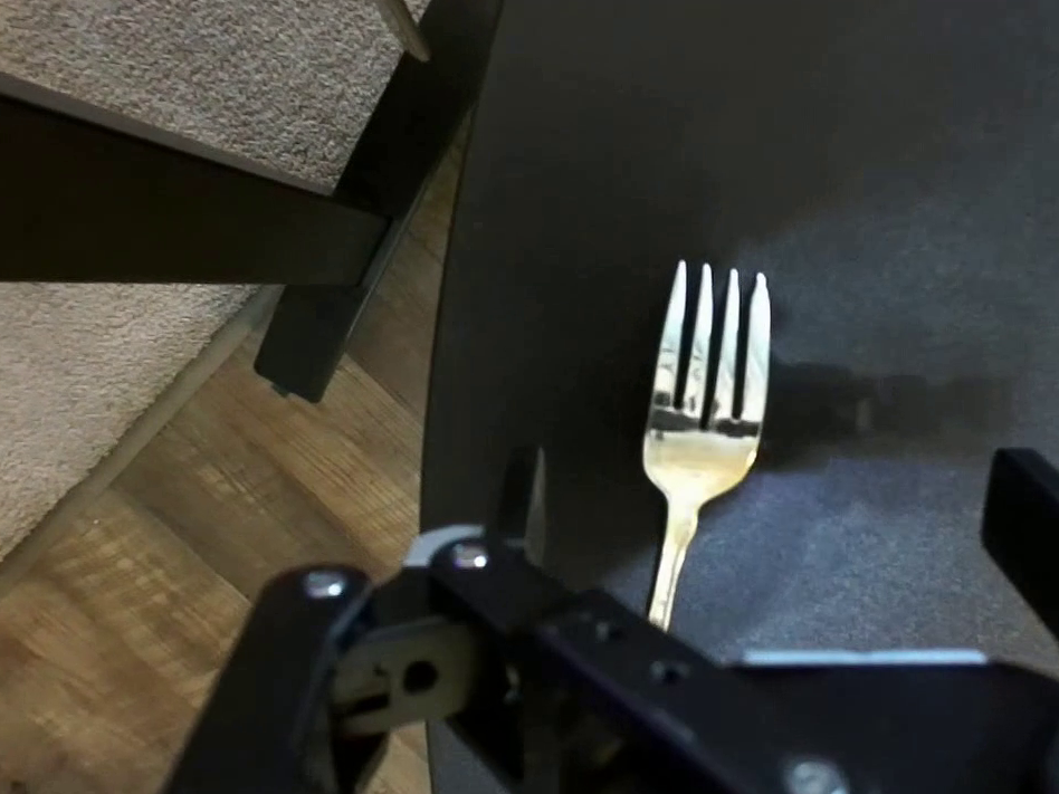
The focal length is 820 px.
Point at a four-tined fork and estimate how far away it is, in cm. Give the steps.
Position in the image: (702, 451)
Endpoints: (644, 439), (755, 458)
Size in pixels = √((755 - 644)² + (458 - 439)²) = 113 px
True size ≈ 2.6 cm
Distance from the camera = focal length · true size / size in pixels = 820 · 2.6 / 113 = 18.9 cm
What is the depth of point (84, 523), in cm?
100.5
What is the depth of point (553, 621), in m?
0.094
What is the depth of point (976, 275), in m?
0.200
